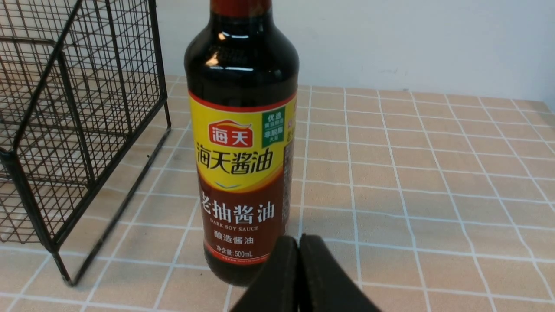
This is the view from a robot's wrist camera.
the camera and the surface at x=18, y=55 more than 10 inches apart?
yes
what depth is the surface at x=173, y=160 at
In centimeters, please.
42.1 centimeters
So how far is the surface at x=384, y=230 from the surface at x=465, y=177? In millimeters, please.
135 millimeters
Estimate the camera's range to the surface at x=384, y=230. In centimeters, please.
35.0 centimeters
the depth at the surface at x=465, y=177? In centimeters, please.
42.2 centimeters
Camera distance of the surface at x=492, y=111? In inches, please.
21.7 inches
